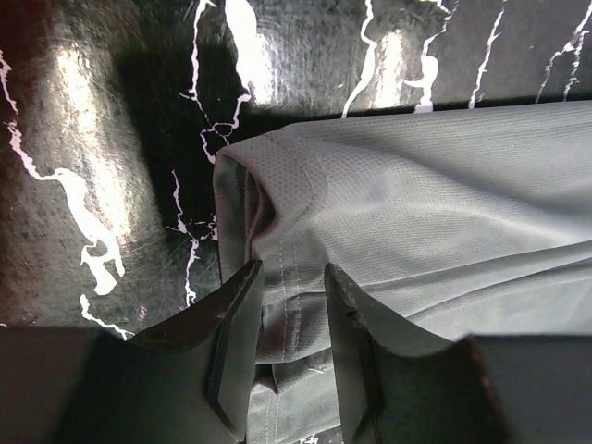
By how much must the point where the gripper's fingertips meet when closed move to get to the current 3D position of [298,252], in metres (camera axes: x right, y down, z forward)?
(0.002, -0.008, 0.000)

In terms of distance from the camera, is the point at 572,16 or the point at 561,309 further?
the point at 561,309

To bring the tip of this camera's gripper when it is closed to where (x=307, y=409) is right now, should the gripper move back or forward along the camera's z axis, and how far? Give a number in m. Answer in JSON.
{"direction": "forward", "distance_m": 0.076}

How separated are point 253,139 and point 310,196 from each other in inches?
1.01

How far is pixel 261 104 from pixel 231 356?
0.08 m

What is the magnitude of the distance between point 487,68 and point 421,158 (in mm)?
42

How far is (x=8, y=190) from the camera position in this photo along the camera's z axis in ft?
0.35

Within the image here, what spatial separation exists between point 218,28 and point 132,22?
0.075ft

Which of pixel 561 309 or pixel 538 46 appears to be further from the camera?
pixel 561 309

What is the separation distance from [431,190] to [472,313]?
11.0 centimetres

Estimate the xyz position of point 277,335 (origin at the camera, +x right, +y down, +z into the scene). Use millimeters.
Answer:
(-9, 49, 161)

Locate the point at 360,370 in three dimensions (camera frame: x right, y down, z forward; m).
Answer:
(0.014, 0.033, 0.083)

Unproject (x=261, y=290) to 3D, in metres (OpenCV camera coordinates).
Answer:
(-0.015, 0.027, 0.149)

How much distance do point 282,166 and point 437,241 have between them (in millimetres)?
94

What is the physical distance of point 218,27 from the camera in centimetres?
10.3

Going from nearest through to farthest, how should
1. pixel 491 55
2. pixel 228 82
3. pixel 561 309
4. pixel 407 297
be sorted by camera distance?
1. pixel 228 82
2. pixel 491 55
3. pixel 407 297
4. pixel 561 309

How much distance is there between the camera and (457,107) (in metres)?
0.14

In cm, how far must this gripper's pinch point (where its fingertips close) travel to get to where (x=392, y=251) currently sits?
4.8

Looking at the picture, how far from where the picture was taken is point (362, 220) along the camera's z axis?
14.9 centimetres

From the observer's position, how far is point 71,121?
10.3cm

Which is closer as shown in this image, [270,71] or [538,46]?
[270,71]

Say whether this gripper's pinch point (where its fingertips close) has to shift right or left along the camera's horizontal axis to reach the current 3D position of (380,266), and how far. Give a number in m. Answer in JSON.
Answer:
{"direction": "right", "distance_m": 0.040}

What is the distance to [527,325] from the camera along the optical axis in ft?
0.82

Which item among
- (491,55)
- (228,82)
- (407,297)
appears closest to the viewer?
(228,82)

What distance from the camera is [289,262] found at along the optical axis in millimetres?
151

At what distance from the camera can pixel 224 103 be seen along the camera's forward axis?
0.11 meters

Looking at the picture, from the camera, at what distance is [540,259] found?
0.20 metres
